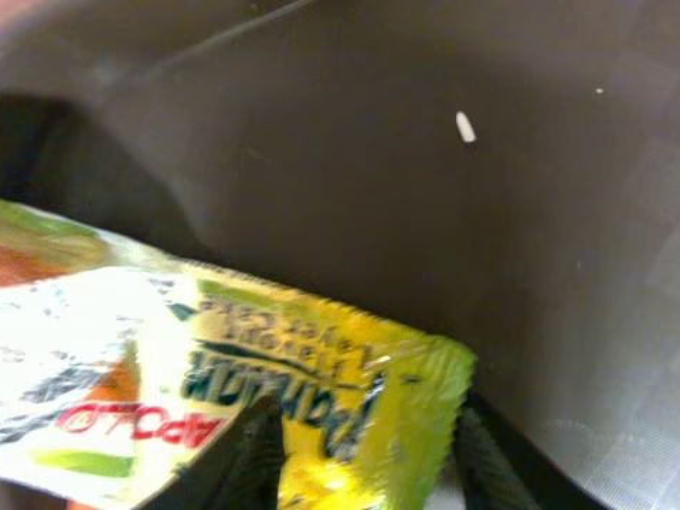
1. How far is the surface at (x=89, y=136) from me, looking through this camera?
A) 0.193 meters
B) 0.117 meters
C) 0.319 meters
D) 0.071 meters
B
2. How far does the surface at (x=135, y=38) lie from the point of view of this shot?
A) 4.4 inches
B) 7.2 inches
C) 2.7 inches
A
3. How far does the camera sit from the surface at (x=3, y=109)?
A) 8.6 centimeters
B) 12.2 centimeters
B
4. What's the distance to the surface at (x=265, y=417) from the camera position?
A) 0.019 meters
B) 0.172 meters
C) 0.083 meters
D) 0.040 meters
C
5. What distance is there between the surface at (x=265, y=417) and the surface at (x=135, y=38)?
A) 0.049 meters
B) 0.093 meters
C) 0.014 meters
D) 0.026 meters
B
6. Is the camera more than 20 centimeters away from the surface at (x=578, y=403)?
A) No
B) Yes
A
